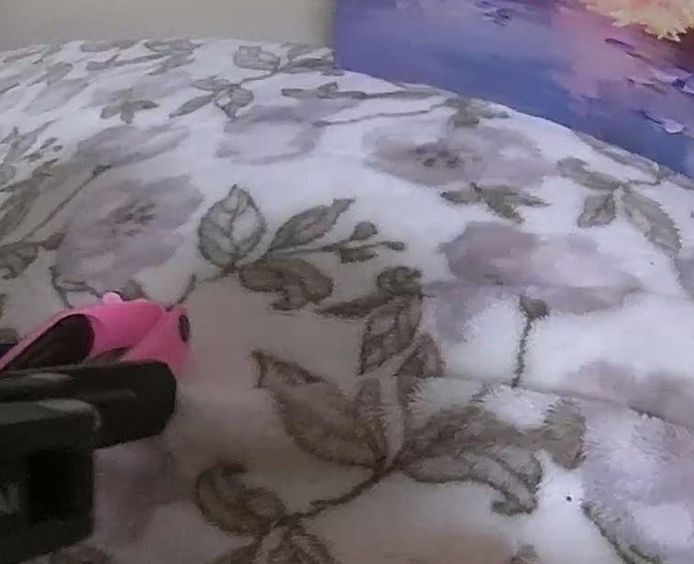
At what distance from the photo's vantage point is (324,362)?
0.509 feet

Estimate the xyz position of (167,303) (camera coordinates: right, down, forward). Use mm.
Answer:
(-59, 5, 180)

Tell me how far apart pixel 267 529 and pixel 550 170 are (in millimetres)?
181

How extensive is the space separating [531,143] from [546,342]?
120 millimetres

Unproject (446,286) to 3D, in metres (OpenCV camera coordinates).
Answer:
(0.030, 0.001, 0.174)

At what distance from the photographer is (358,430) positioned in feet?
0.425

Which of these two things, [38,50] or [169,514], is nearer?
[169,514]

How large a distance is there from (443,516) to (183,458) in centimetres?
6.8

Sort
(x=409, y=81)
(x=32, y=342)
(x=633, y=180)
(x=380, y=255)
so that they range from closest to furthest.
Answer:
(x=32, y=342), (x=380, y=255), (x=633, y=180), (x=409, y=81)

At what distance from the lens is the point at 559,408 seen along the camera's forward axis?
0.415ft

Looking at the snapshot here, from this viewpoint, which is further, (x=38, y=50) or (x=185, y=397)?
(x=38, y=50)

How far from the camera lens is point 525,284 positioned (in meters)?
0.172

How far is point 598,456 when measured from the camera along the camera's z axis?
122 millimetres

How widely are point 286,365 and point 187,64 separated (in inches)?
10.83

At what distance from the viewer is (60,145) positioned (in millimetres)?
287

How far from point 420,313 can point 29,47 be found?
0.576m

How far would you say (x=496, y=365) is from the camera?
150 millimetres

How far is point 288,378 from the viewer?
152 millimetres

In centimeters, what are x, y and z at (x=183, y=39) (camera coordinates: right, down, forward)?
(-12.2, -19.4, 39.7)

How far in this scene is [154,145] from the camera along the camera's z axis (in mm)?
265

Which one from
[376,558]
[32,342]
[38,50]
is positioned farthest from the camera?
[38,50]

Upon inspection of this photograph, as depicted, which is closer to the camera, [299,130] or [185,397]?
[185,397]
